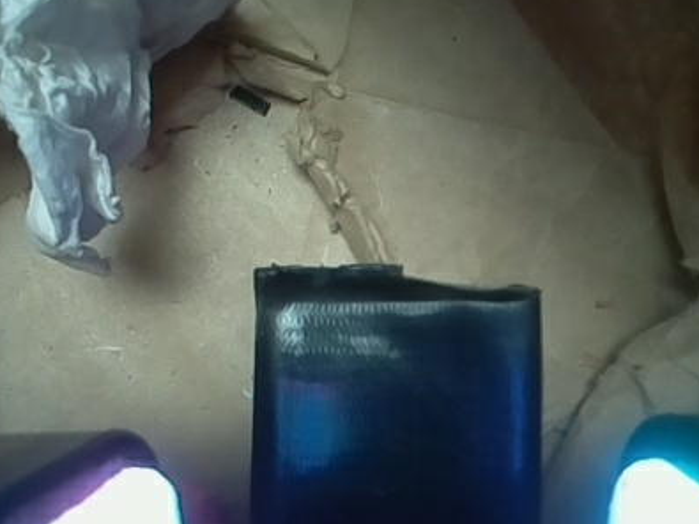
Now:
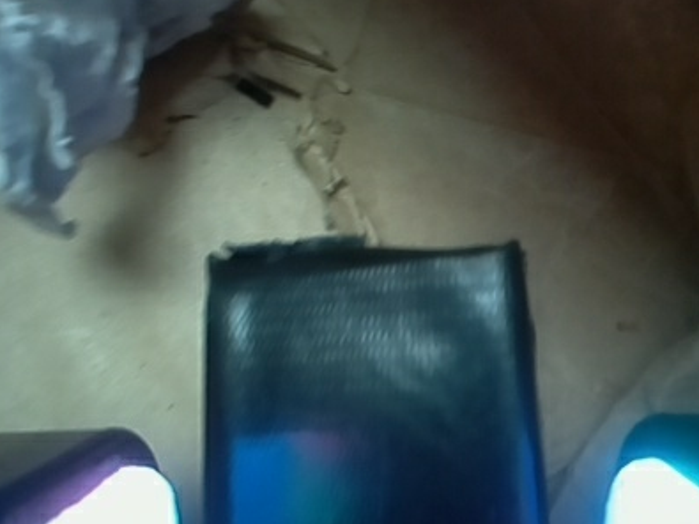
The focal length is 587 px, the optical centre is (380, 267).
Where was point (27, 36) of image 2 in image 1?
[62, 99]
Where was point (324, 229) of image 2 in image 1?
[330, 233]
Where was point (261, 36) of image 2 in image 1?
[252, 42]
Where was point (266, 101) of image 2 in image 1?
[263, 109]
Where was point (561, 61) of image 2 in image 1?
[541, 51]
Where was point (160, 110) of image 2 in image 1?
[159, 123]
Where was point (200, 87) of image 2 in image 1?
[196, 97]
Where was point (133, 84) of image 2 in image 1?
[147, 114]
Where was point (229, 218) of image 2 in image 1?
[238, 226]
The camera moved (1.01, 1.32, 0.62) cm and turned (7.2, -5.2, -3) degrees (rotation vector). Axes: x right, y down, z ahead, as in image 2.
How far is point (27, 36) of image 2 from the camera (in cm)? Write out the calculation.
In image 1: (62, 99)
Lens distortion: too large to triangulate
Estimated depth: about 6.0 cm
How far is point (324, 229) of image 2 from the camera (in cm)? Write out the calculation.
In image 1: (330, 233)
Lens distortion: small
Corrected for the turn = (330, 233) rotated by (-7.2, 5.2, 3) degrees = (383, 306)
Disparity in y = 306 - 229 = 77 px
Pixels from centre = 306 - 267 = 39 px
Depth = (focal length * move down - pixels from centre * move ahead) / disparity = (587 * 1.32 - 39 * 0.62) / 77 = (774.84 - 24.18) / 77 = 750.66 / 77 = 9.7 cm
